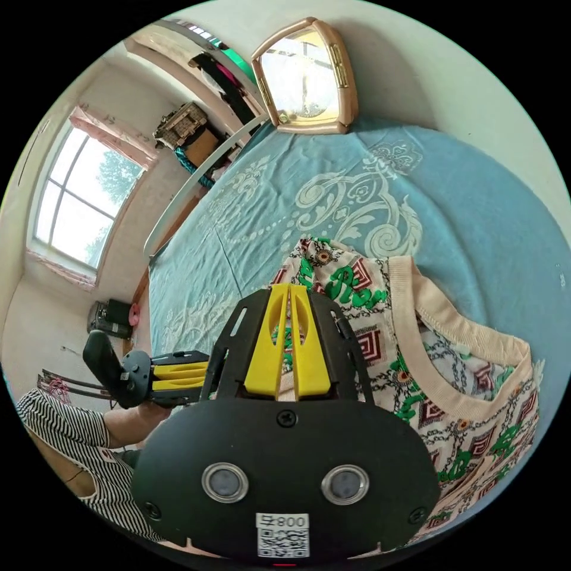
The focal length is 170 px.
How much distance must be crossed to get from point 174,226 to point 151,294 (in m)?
2.646

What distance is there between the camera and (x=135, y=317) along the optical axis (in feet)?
9.075

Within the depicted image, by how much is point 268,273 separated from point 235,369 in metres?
0.240

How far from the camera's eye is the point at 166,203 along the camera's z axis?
2.226m

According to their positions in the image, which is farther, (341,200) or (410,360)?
(341,200)

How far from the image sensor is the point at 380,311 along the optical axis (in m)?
0.174

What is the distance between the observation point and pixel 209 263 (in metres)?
0.419

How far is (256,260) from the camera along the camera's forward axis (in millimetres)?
323

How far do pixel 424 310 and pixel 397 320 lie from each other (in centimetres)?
3.3

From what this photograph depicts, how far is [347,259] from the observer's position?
8.20 inches

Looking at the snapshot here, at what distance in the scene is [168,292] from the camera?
51.3 cm

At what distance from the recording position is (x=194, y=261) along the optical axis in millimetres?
470

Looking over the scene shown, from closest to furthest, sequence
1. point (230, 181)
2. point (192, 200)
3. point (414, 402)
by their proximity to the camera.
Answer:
1. point (414, 402)
2. point (230, 181)
3. point (192, 200)

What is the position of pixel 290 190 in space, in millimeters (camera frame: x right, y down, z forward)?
(13, -226, 342)

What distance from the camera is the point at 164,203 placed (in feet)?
7.241

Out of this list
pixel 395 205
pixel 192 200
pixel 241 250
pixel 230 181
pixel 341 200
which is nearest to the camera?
pixel 395 205

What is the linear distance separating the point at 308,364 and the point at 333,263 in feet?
0.576

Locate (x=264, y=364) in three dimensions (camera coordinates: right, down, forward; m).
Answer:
(-0.009, 0.032, 0.068)

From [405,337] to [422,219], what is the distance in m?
0.164

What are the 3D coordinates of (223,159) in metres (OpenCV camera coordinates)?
(-0.733, -1.570, 1.563)

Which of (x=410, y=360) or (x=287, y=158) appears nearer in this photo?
(x=410, y=360)

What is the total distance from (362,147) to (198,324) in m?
0.549

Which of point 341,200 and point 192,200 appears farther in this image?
point 192,200
